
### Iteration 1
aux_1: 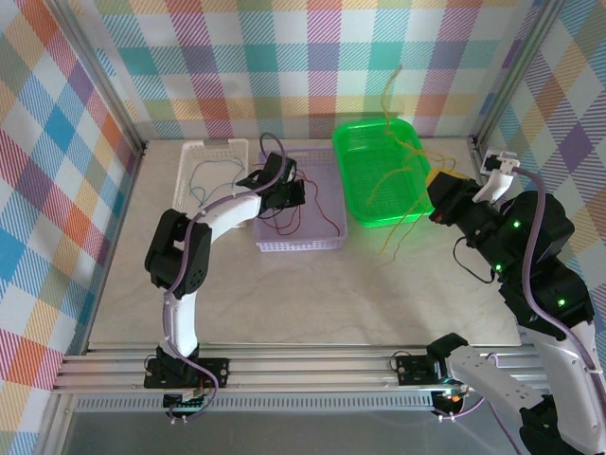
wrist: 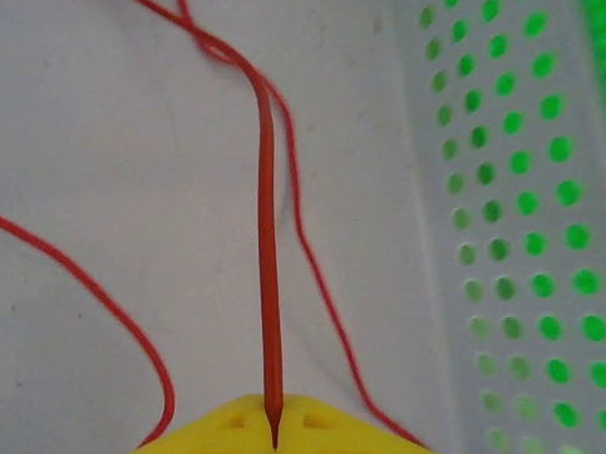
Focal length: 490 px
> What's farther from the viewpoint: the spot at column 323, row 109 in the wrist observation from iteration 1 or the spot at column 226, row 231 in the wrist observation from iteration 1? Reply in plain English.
The spot at column 323, row 109 in the wrist observation from iteration 1 is further away.
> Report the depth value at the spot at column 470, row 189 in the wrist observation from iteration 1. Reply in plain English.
It's roughly 0.200m from the lens.

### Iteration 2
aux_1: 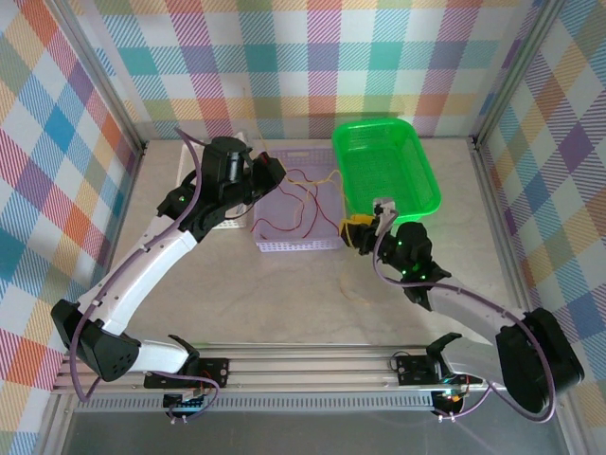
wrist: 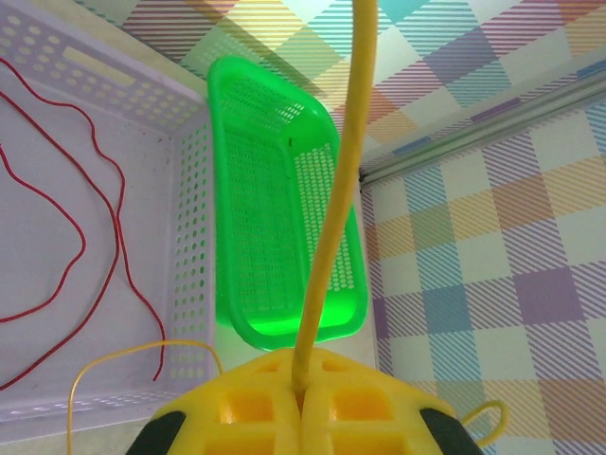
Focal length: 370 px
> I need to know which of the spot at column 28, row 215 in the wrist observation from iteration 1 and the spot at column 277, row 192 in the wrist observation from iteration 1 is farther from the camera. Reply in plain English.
The spot at column 277, row 192 in the wrist observation from iteration 1 is deeper.
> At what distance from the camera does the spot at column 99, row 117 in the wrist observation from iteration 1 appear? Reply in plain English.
The spot at column 99, row 117 in the wrist observation from iteration 1 sits about 0.166m away.
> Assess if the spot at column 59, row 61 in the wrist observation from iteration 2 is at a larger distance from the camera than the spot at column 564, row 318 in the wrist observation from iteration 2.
no
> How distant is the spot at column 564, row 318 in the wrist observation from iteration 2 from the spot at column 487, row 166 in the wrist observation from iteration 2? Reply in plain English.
About 0.310m.
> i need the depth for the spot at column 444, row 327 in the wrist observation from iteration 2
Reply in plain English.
I'd estimate 0.729m.
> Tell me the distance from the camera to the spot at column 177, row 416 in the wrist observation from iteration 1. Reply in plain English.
Close to 0.161m.
